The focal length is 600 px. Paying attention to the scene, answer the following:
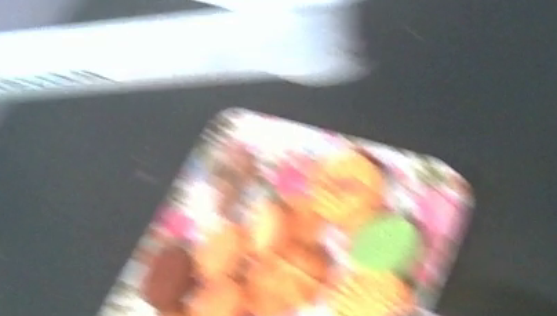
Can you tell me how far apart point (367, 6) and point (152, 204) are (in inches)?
9.48

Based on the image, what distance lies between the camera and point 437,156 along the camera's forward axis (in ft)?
1.281

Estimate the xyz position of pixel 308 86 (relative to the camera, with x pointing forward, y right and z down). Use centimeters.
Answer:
(47.7, 2.5, -5.8)

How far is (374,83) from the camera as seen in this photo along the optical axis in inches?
17.52

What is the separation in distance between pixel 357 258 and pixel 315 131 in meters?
0.107

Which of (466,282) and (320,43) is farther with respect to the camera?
(466,282)

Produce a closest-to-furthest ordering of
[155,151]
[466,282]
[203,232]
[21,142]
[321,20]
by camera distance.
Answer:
[321,20]
[466,282]
[203,232]
[155,151]
[21,142]

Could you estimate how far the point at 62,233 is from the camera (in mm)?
534

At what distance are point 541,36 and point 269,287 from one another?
0.248m

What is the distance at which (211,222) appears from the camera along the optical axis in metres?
0.452

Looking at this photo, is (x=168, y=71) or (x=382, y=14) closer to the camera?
(x=168, y=71)

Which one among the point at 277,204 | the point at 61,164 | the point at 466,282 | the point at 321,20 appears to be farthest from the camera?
the point at 61,164

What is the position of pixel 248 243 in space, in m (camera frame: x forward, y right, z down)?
(0.413, -0.019, 0.057)

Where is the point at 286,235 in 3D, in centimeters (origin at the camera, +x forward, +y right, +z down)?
(40.2, 0.6, 5.1)

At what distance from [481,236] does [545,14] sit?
16.8 cm

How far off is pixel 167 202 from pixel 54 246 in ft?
0.390

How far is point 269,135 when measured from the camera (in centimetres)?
46.5

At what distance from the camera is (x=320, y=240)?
39.8 centimetres

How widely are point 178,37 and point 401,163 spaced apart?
278mm

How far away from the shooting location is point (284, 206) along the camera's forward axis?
16.33 inches

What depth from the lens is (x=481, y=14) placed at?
1.401ft

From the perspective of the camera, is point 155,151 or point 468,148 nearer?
point 468,148

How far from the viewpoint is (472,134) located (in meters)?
0.385
